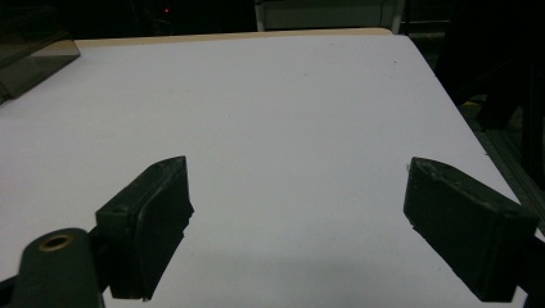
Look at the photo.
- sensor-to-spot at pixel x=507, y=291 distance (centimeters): 6.8
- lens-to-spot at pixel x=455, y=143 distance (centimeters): 21.3
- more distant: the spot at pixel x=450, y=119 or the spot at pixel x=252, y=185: spot at pixel x=450, y=119
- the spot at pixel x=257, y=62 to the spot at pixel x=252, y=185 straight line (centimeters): 20.7
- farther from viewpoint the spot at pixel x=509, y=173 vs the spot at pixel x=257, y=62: spot at pixel x=509, y=173
